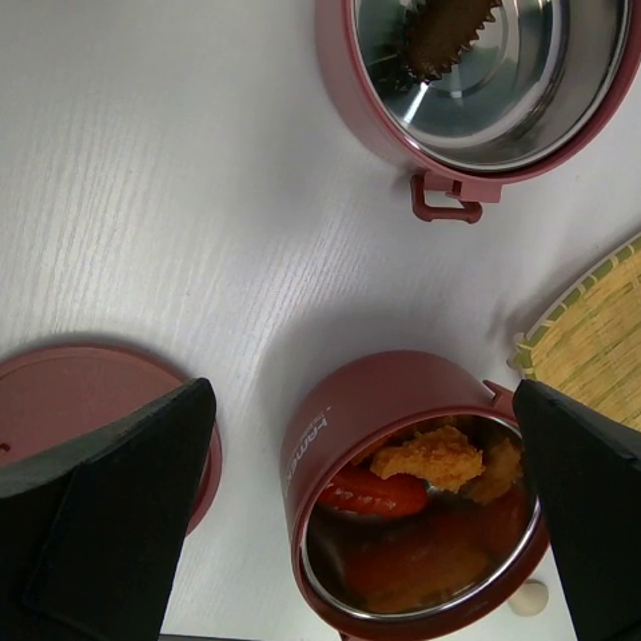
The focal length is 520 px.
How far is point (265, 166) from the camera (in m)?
0.27
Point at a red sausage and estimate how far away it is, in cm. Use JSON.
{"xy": [355, 490], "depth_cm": 31.8}
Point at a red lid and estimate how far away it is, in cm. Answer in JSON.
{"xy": [47, 397], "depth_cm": 27.7}
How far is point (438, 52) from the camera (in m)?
0.25
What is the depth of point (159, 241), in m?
0.27
